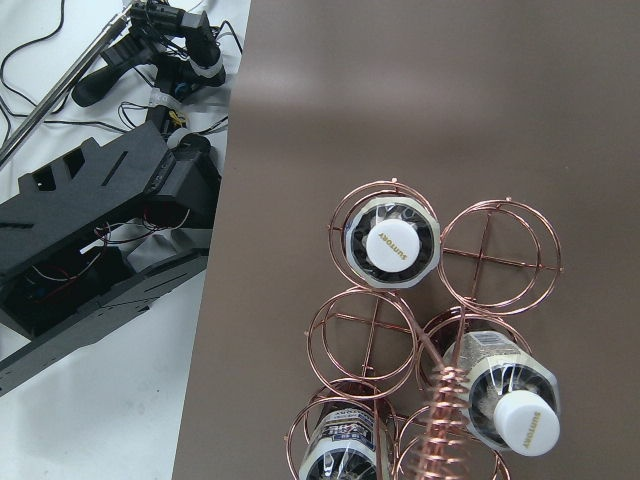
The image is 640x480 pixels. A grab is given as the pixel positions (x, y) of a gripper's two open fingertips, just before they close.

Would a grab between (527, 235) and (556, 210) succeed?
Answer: Yes

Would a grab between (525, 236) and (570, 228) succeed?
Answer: Yes

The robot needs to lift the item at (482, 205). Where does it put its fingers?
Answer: [[531, 232], [555, 215]]

